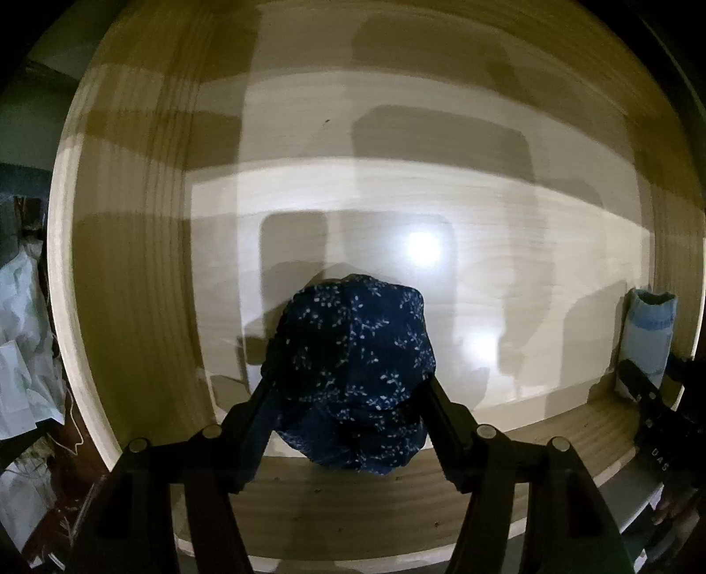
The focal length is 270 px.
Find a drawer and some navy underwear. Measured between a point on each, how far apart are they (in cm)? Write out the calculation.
Drawer: pixel (133, 265), depth ≈ 6.6 cm
Navy underwear: pixel (353, 371), depth ≈ 8.8 cm
Offset across the image ≈ 7.9 cm
Depth offset = 8.8 - 6.6 = 2.2 cm
Straight-line distance = √(offset across the image² + depth offset²) = √(7.9² + 2.2²) = 8.2 cm
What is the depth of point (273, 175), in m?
0.099
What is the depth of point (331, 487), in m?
0.117
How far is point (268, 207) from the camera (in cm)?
10.2
